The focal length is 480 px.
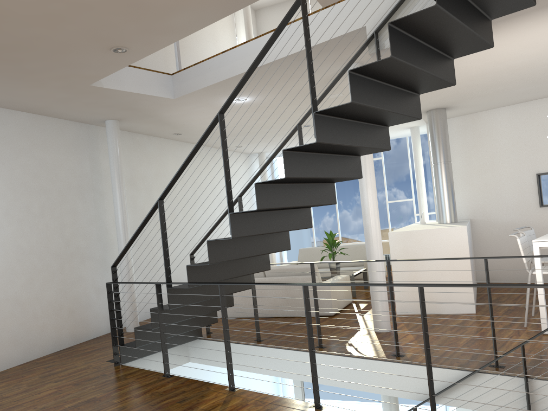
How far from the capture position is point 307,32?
273cm

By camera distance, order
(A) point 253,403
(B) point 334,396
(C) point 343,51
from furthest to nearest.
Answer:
(B) point 334,396 > (C) point 343,51 > (A) point 253,403

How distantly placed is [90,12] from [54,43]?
21.4 inches

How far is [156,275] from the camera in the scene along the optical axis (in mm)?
6353

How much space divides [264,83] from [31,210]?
8.49 ft

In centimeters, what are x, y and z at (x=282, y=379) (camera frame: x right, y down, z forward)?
(17, 331, 908)

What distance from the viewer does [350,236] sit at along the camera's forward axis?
378 inches

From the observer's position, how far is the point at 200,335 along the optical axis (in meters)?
4.74

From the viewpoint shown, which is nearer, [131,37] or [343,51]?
[131,37]

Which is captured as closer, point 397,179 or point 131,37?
point 131,37

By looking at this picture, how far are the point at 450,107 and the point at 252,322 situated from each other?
11.1 feet

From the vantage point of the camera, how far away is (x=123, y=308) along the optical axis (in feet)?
18.7

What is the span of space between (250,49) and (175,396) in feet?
9.33

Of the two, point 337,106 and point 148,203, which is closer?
point 337,106

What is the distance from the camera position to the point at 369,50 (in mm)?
3466

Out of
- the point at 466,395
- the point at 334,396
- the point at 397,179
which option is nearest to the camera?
the point at 466,395

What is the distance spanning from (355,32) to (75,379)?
3.43 metres

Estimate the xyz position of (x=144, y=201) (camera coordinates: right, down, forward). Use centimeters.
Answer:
(-169, -5, 630)

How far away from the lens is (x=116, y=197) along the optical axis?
5.42 m

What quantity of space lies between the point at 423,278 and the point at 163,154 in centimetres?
392

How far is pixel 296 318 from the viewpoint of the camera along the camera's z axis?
5.20 meters

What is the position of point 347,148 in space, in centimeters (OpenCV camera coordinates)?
(47, -36, 308)

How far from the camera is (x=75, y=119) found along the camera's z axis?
5.25 metres
